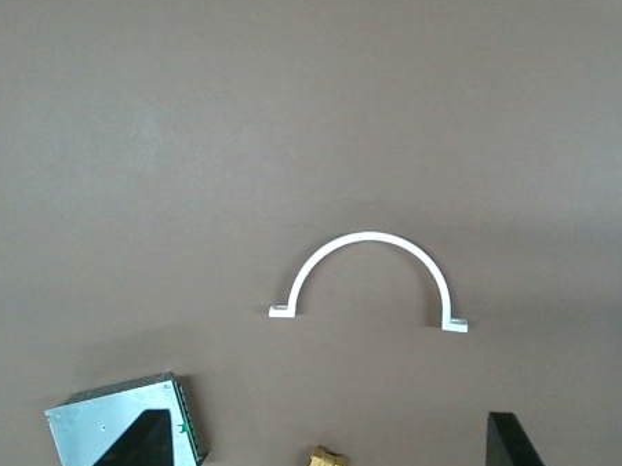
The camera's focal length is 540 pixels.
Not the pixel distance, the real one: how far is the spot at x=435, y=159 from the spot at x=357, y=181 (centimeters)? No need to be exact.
8
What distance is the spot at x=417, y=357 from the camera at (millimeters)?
548
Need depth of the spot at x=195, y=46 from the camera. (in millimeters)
543
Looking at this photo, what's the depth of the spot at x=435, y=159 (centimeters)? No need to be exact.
53
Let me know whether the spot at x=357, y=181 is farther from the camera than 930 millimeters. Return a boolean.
False
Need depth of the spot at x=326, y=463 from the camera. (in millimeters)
544
